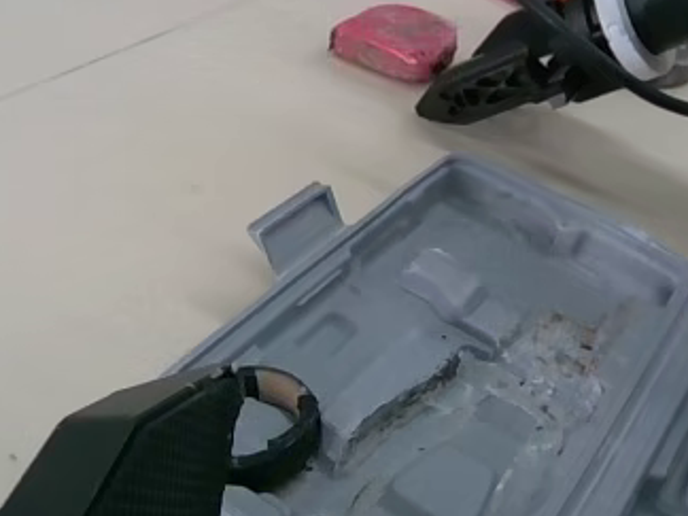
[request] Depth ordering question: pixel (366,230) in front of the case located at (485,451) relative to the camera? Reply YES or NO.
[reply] NO
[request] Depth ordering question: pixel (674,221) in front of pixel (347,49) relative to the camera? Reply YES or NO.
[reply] YES
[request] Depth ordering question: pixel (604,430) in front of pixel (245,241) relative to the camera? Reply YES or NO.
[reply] YES
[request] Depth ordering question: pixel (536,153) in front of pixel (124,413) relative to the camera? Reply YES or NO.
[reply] NO
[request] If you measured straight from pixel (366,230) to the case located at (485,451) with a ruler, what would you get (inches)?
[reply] Around 4.0 inches
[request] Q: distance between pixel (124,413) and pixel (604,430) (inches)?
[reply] Around 8.5 inches
